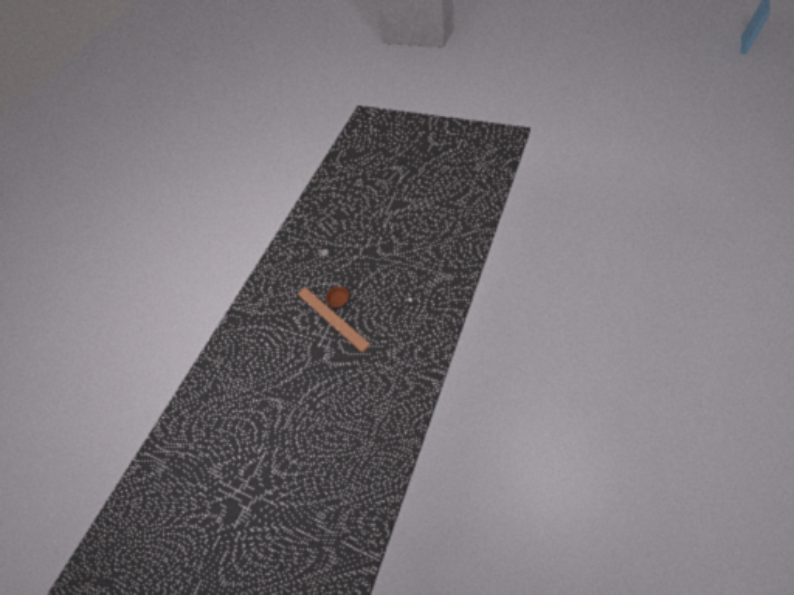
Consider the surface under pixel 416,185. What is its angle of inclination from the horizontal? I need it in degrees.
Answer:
approximately 0°
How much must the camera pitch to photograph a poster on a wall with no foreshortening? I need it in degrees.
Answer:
approximately 60°
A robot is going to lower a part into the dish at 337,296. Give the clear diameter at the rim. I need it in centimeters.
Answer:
approximately 6 cm
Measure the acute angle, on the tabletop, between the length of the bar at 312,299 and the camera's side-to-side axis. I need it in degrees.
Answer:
approximately 44°
